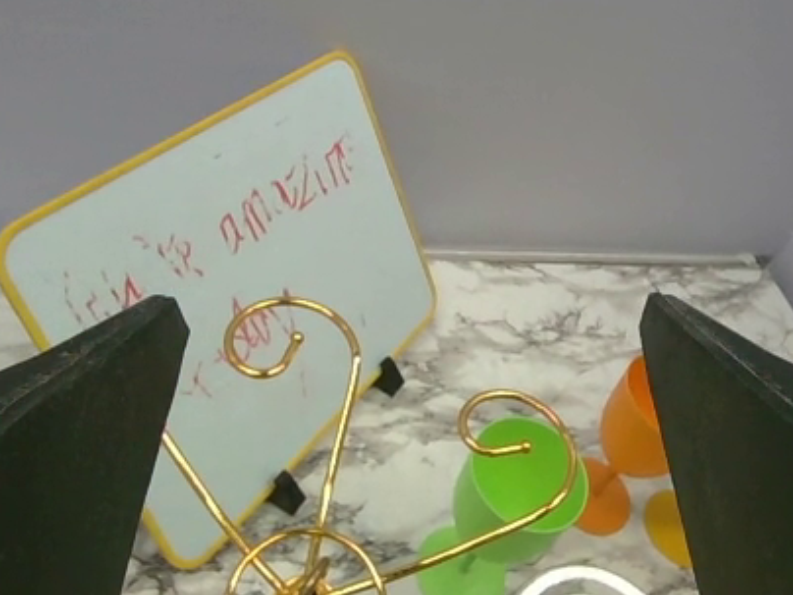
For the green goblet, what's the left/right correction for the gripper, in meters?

right: 0.047

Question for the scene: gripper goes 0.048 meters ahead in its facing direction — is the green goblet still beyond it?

yes

